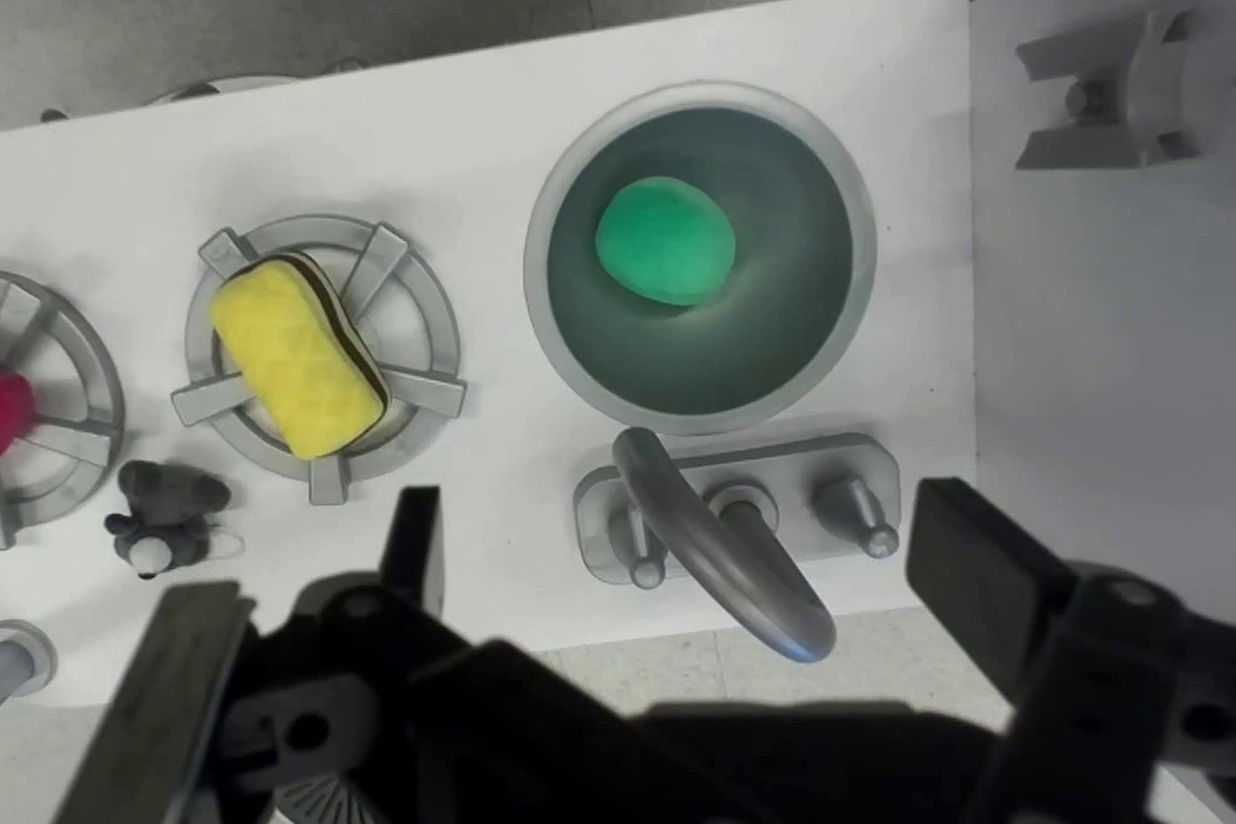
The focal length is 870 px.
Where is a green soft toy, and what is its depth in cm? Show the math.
Pixel: (666, 242)
Edges: (605, 210), (729, 272)
Apparent size = √((729 - 605)² + (272 - 210)²) = 139 px
Actual size ≈ 6.7 cm
Depth = focal length · actual size / apparent size = 870 · 6.7 / 139 = 41.9 cm
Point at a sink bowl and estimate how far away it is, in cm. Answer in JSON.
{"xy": [787, 319], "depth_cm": 41.7}
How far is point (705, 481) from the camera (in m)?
0.418
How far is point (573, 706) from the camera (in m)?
0.091
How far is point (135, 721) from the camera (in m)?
0.094
